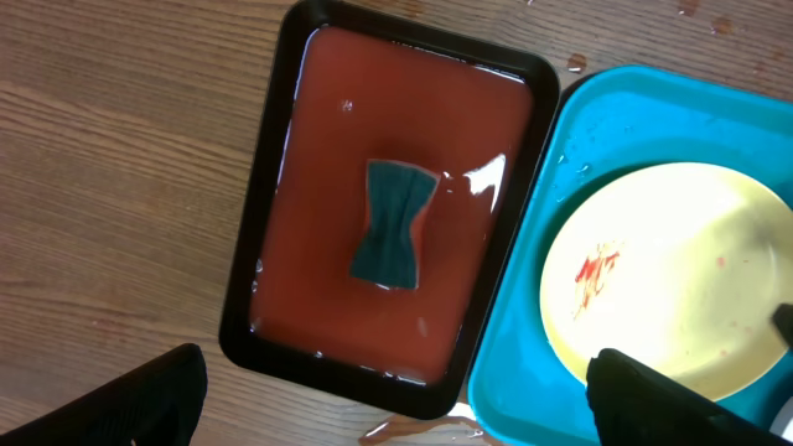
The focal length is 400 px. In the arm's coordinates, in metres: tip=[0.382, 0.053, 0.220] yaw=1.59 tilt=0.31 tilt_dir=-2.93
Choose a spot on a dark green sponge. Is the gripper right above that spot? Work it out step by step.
Dark green sponge: pixel (400, 183)
Spot straight below the gripper: (414, 228)
Gap right in the picture ≈ -0.009 m
Gap up in the picture ≈ 0.032 m
Picture right, in the arm's axes = (cos(yaw), sin(yaw)) = (cos(1.59), sin(1.59)) = (-0.019, 1.000)
Picture up, in the arm's axes = (-sin(yaw), cos(yaw)) = (-1.000, -0.019)
Move = gap right * picture right + gap up * picture up = -0.009 * (-0.019, 1.000) + 0.032 * (-1.000, -0.019) = (-0.032, -0.010) m
New position = tip + move = (0.382, 0.053) + (-0.032, -0.010) = (0.350, 0.043) m
Distance to move = sqrt((-0.032)^2 + (-0.010)^2) = 0.034 m
Lined up (within 0.02 m)? 0.034 >= 0.02, so no
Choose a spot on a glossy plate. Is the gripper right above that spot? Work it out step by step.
Glossy plate: pixel (667, 284)
Spot straight below the gripper: (414, 228)
Gap right in the picture ≈ 0.196 m
Gap up in the picture ≈ -0.043 m
Picture right, in the arm's axes = (cos(yaw), sin(yaw)) = (cos(1.59), sin(1.59)) = (-0.019, 1.000)
Picture up, in the arm's axes = (-sin(yaw), cos(yaw)) = (-1.000, -0.019)
Move = gap right * picture right + gap up * picture up = 0.196 * (-0.019, 1.000) + (-0.043) * (-1.000, -0.019) = (0.039, 0.197) m
New position = tip + move = (0.382, 0.053) + (0.039, 0.197) = (0.421, 0.250) m
Distance to move = sqrt(0.039^2 + 0.197^2) = 0.201 m
Lined up (within 0.02 m)? 0.201 >= 0.02, so no
